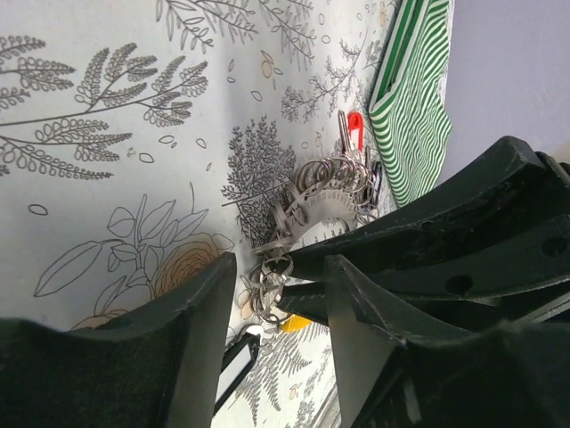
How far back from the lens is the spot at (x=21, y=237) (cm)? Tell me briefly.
It's 8.4 cm away.
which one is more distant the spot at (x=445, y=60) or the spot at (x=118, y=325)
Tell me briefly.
The spot at (x=445, y=60) is deeper.
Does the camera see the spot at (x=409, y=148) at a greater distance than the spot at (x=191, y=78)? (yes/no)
Yes.
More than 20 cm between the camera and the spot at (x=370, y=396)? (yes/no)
No.
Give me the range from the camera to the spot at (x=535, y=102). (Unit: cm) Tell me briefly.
Roughly 57.2 cm from the viewpoint.
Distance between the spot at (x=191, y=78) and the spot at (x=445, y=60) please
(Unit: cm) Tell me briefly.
They're about 38.4 cm apart.
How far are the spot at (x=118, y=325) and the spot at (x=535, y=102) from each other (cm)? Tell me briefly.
Around 70.7 cm, point to point.
